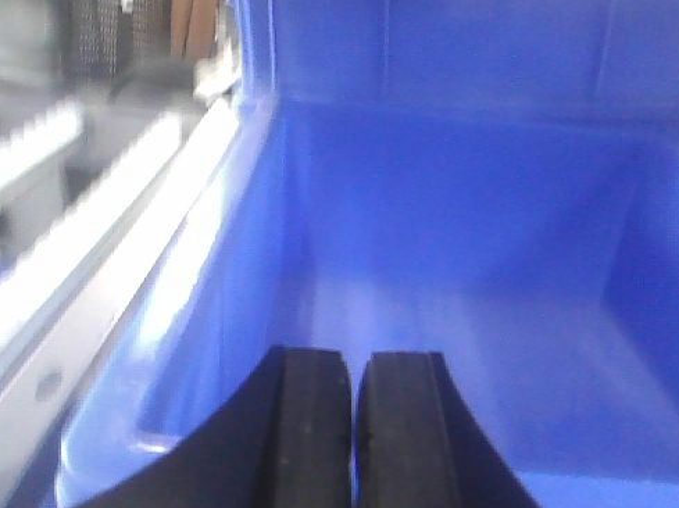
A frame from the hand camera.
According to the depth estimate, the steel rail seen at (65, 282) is 62 centimetres from the camera.
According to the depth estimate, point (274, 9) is 57 centimetres from the camera.
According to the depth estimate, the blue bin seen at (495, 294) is 64 centimetres from the camera.
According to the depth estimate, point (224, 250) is 31 centimetres from the camera.
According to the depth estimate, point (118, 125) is 105 centimetres from the camera.
